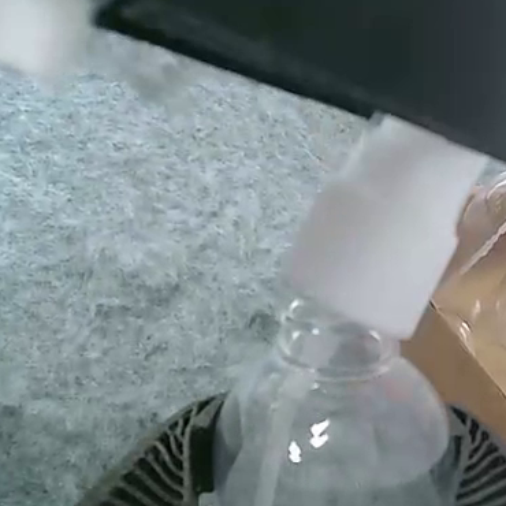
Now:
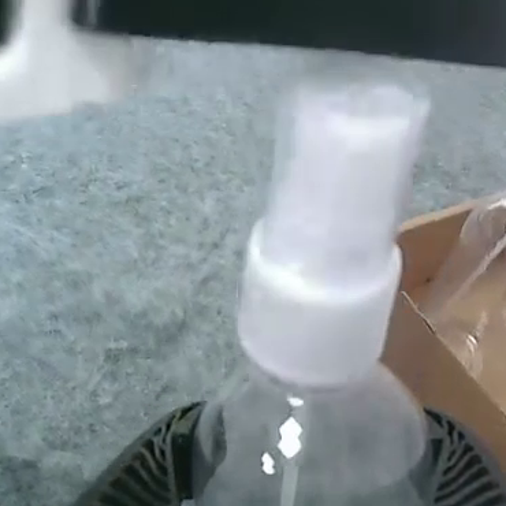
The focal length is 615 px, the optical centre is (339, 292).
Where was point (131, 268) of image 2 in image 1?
[127, 228]
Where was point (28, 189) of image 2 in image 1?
[24, 141]
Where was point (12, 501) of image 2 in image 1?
out of view
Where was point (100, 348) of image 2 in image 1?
[91, 303]
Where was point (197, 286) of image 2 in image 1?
[193, 251]
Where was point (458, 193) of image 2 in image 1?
hidden
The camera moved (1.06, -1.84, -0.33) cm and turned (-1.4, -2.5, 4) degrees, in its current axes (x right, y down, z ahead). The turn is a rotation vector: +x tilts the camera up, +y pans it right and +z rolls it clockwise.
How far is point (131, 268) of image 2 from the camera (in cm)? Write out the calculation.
Match in image 1: (127, 228)
Lens distortion: small
Without the rotation = (127, 228) rotated by (1.4, 2.5, -4) degrees = (152, 228)
Disparity in y = 228 - 268 = -40 px
Pixels from centre = 228 - 292 = -64 px
Depth = (focal length * move down - pixels from centre * move ahead) / disparity = (615 * (-1.84) - (-64) * (-0.33)) / (-40) = (-1131.6 - 21.12) / (-40) = -1152.72 / (-40) = 28.8 cm
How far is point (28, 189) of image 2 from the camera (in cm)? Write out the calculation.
Match in image 1: (24, 141)
Lens distortion: small
Without the rotation = (24, 141) rotated by (1.4, 2.5, -4) degrees = (45, 150)
Disparity in y = 150 - 189 = -39 px
Pixels from centre = 150 - 292 = -142 px
Depth = (focal length * move down - pixels from centre * move ahead) / disparity = (615 * (-1.84) - (-142) * (-0.33)) / (-39) = (-1131.6 - 46.86) / (-39) = -1178.46 / (-39) = 30.2 cm
